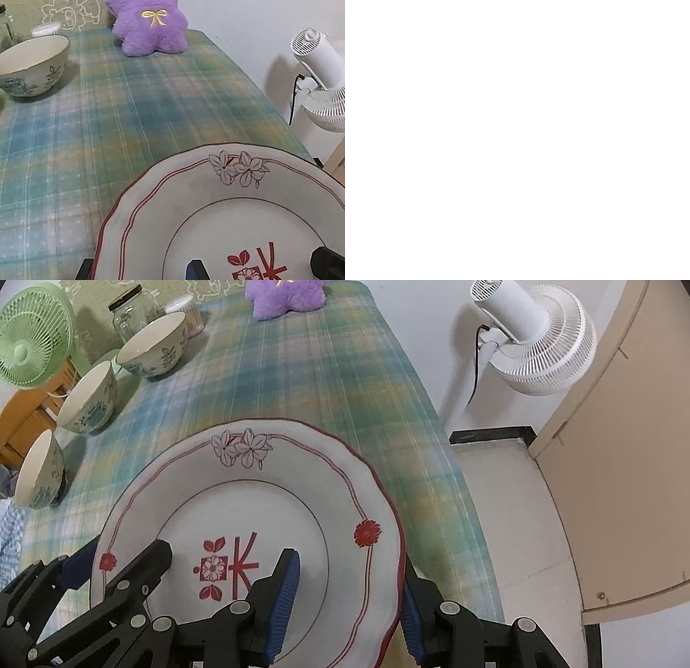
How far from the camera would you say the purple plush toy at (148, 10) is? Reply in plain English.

Roughly 38.4 centimetres.

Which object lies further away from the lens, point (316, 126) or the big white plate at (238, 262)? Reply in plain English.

I think point (316, 126).

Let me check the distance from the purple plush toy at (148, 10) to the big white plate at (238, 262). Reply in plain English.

Just about 40.2 centimetres.

